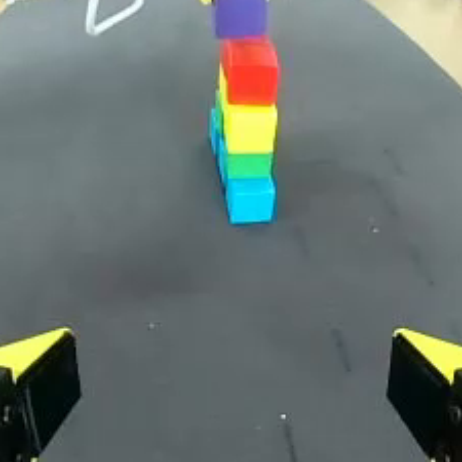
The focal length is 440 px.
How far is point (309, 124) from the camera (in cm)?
42.0
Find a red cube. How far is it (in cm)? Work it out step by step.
Position in the image: (251, 66)
Edges: (224, 74), (279, 70)
Size in the image = √((279 − 224)² + (74 − 70)²) = 55 px
Real size ≈ 3.4 cm
Depth = focal length × real size ÷ size in the image = 440 × 3.4 ÷ 55 = 27.2 cm
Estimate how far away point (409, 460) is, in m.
0.190
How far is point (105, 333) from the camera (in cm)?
24.1
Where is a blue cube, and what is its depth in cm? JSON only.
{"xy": [251, 198], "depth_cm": 30.4}
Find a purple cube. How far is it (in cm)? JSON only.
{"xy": [239, 3], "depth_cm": 24.3}
